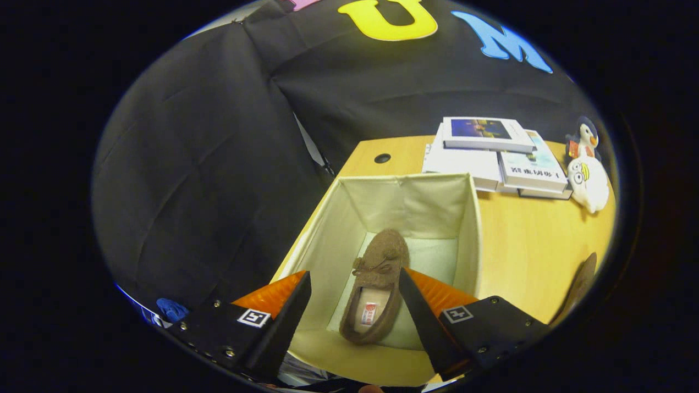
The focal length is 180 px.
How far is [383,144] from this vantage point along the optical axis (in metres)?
0.636

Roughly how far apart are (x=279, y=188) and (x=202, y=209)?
1.127ft

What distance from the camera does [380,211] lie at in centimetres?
28.7

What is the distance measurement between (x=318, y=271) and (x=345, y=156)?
743mm

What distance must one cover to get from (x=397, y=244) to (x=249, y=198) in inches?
23.49

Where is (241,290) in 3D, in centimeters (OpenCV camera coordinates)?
(-47.7, 46.2, 58.1)

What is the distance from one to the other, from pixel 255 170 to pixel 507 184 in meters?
0.787

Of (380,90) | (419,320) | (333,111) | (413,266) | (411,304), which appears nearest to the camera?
(419,320)

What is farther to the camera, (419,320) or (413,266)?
(413,266)

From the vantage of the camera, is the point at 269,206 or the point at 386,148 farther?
the point at 269,206

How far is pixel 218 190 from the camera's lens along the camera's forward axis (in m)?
0.525

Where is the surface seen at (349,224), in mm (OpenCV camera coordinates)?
(0, 52, 290)

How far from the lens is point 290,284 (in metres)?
0.112

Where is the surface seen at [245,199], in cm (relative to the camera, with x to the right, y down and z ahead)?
(-40.4, 1.1, 61.6)

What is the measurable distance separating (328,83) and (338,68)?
0.298 feet

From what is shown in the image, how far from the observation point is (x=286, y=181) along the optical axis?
748 mm

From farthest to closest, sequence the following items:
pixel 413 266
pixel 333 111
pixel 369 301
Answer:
pixel 333 111 → pixel 413 266 → pixel 369 301

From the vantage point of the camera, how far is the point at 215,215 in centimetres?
52.2

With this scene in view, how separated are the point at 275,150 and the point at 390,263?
667 millimetres

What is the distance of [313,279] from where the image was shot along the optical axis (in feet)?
0.693

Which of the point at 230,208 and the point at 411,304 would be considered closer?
the point at 411,304

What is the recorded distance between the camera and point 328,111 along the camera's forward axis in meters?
0.695

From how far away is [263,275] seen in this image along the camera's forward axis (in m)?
0.678
